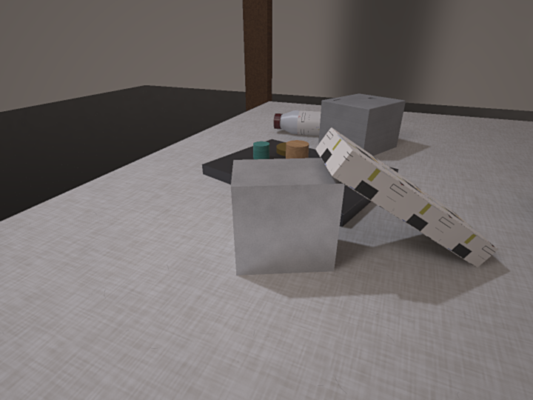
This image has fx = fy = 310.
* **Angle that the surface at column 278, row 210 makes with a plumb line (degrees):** 0
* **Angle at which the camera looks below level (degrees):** 28
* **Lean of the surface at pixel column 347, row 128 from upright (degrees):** 0
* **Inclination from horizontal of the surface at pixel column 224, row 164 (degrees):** 0
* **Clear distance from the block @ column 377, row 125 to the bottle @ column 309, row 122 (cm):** 0.7
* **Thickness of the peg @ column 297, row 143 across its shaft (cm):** 3.0
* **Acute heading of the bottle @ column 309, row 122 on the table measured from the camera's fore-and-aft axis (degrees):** 75
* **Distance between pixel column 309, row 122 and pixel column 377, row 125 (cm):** 13.8
